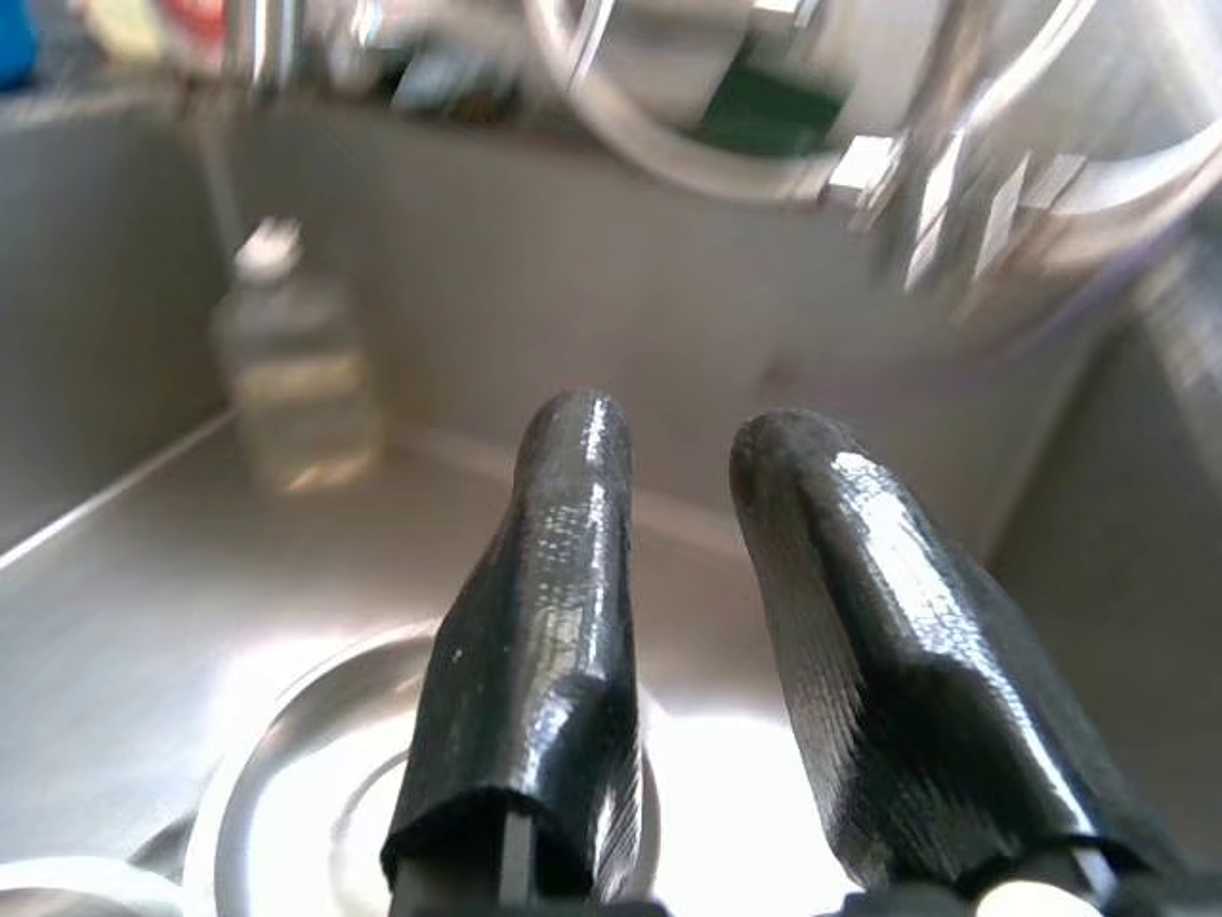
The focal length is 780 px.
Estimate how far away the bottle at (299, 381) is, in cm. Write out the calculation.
Physical size ≈ 16.6 cm
Edge pixels: (254, 235), (332, 485)
Apparent size = √((332 − 254)² + (485 − 235)²) = 262 px
Depth = focal length × physical size / apparent size = 780 × 16.6 / 262 = 49.4 cm
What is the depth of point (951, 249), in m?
0.232
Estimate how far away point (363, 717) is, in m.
0.383
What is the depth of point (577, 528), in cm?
6.6
